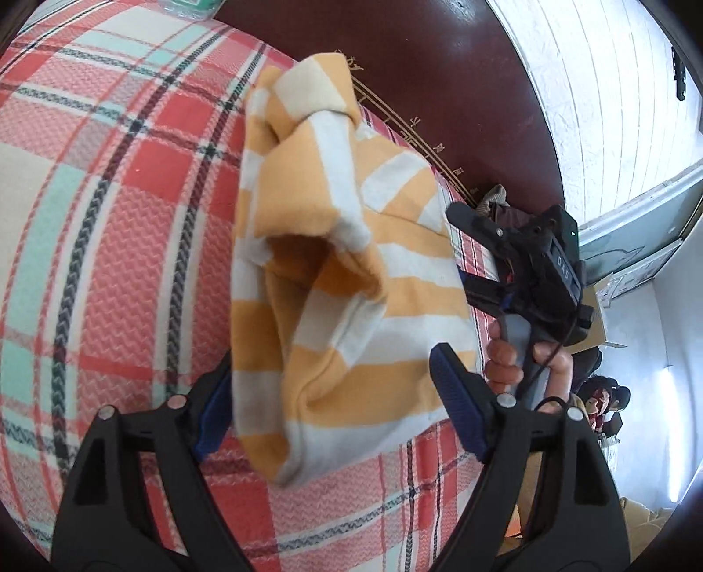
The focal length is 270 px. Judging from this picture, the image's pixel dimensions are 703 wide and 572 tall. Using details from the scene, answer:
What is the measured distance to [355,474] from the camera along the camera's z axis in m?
0.13

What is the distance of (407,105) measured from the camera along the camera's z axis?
32.3 centimetres

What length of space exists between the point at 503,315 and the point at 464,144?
0.34m

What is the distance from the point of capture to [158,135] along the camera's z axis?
4.27 inches

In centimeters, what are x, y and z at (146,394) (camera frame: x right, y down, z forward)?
(-7.5, 4.4, 7.6)

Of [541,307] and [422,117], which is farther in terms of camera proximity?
[422,117]

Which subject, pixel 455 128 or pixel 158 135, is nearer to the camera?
pixel 158 135

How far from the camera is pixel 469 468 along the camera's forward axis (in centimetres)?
22.1

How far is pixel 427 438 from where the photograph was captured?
0.612 feet

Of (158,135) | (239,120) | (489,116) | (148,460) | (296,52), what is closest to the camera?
(148,460)

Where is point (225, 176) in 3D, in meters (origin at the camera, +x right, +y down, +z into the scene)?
(-0.067, -0.059, 0.135)

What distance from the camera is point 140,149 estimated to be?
9.9 cm

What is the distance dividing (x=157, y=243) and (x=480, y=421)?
0.14 meters

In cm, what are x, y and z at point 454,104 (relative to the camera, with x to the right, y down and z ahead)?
(16.6, -26.2, 31.7)

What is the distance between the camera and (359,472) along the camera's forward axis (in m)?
0.13

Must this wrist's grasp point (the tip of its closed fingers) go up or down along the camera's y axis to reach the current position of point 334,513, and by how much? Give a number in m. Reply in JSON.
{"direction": "down", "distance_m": 0.096}

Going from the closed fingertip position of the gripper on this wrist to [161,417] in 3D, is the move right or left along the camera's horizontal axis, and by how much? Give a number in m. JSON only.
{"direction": "left", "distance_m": 0.053}

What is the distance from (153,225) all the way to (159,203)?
0.01 m

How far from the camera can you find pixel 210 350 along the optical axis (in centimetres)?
10.2

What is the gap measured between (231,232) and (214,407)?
8.6 centimetres

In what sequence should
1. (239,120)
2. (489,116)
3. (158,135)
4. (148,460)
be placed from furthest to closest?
1. (489,116)
2. (239,120)
3. (158,135)
4. (148,460)

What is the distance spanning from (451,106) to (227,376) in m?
0.43

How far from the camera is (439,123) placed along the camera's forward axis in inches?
13.78

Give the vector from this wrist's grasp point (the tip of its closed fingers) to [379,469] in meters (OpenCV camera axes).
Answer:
(0.024, 0.088, 0.013)

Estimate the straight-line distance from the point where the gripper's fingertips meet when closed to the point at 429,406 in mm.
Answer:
52

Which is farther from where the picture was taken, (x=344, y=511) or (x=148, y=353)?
(x=344, y=511)

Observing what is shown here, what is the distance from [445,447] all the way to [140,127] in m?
0.33
